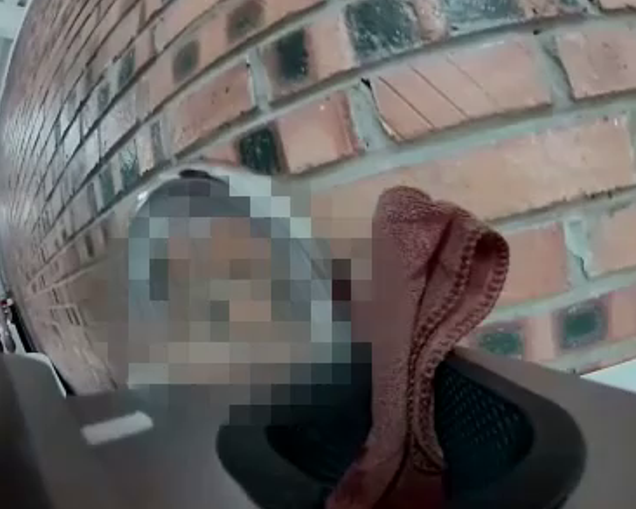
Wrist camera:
<question>Judging from the image, how far is pixel (466, 355) from the red-brown brick wall seen at (518, 6) in cm?</question>
<answer>20.8</answer>
<question>Pixel (513, 141) or pixel (466, 355), farther from camera?</question>
<answer>pixel (513, 141)</answer>
<question>Tell me the distance from the camera to the red-brown brick wall seen at (518, 6). [cm]</question>
<answer>8.7</answer>
<question>Could you estimate how far pixel (381, 390) is from the camera in cm?</question>
<answer>10.1</answer>
